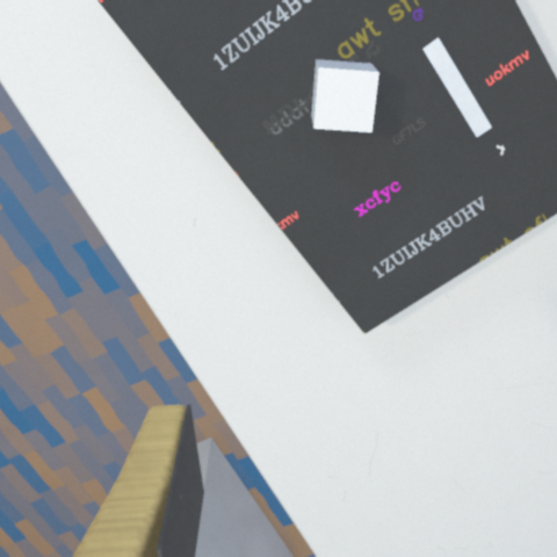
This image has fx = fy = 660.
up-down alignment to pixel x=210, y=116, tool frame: 1 cm up
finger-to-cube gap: 21 cm
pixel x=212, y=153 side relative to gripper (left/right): left
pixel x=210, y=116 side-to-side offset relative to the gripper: 7 cm to the left
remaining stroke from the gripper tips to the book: 24 cm
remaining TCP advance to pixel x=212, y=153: 27 cm
